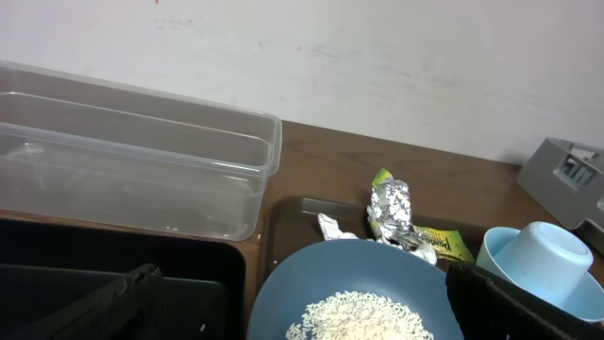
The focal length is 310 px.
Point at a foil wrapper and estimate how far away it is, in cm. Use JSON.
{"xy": [389, 211], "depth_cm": 36.4}
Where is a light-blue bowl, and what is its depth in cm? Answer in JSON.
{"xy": [583, 303], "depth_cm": 30.6}
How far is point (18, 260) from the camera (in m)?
0.244
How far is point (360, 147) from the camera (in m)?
0.592
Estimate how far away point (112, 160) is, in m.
0.257
